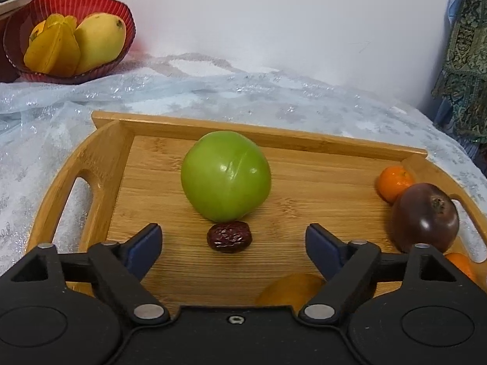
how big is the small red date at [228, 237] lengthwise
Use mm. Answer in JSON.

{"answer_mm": 29}

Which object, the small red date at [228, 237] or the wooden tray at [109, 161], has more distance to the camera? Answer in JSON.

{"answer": "wooden tray"}

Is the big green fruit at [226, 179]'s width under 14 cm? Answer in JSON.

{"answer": true}

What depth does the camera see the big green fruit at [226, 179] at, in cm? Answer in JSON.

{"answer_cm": 17.4}

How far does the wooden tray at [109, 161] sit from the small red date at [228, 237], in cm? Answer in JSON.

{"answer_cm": 11.2}

